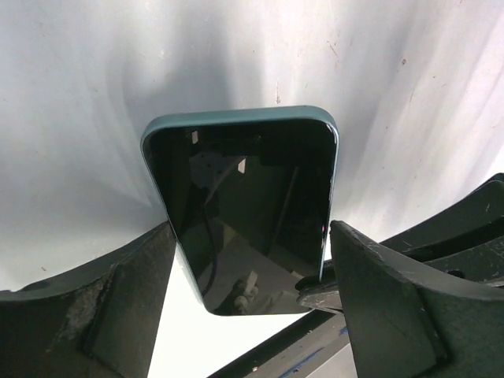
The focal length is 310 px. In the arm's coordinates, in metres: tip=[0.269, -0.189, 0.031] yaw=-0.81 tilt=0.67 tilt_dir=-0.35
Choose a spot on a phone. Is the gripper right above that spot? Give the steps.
Phone: at (243, 205)
Where the gripper would land: (250, 227)
Gap right in the image: about -0.005 m
Gap up in the image: about 0.018 m
Image right, in the arm's axes = (cos(yaw), sin(yaw)) = (cos(-0.81), sin(-0.81)) = (0.689, -0.724)
Image up, in the arm's axes = (-sin(yaw), cos(yaw)) = (0.724, 0.689)
Move = gap right * image right + gap up * image up = -0.005 * (0.689, -0.724) + 0.018 * (0.724, 0.689) = (0.010, 0.016) m
Goal = tip + move = (0.269, -0.189) + (0.010, 0.016) = (0.279, -0.173) m
Length of the move = sqrt(0.010^2 + 0.016^2) = 0.019 m
Lined up (within 0.02 m)? 0.019 < 0.02, so yes
